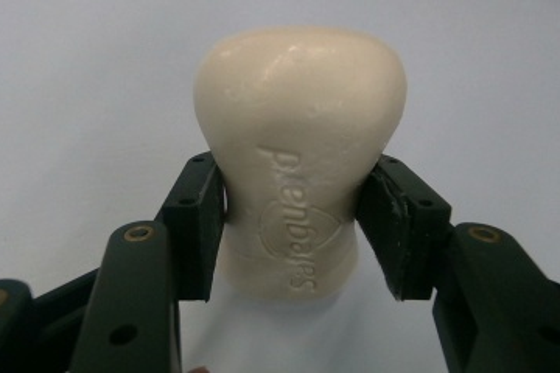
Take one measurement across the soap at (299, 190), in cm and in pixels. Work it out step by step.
True span ≈ 8.0 cm
Opposite edges: (299, 27), (299, 299)
Span in the image = 299 - 27 = 272 px
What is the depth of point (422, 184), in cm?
8.6
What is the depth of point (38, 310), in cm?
6.3
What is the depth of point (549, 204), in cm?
15.8
